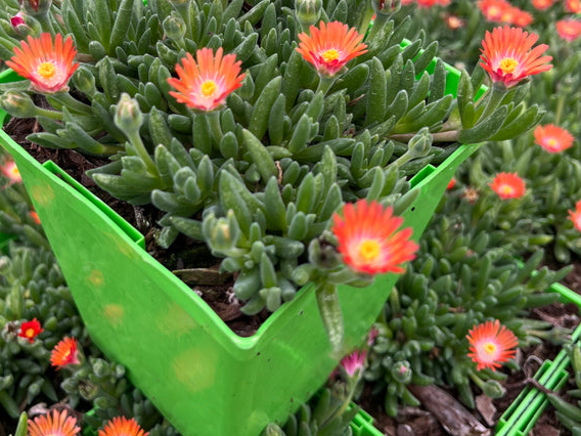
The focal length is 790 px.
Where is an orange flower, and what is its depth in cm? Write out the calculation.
Pixel: (372, 238)
Edges: (333, 214), (408, 261)
Size in pixels = sqrt((408 - 333)^2 + (261 - 214)^2) = 89 px
Real size: about 2.2 cm
Depth = focal length * real size / size in pixels = 790 * 2.2 / 89 = 19.5 cm
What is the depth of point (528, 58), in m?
0.23
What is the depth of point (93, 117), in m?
0.25
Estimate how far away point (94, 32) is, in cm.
26.3
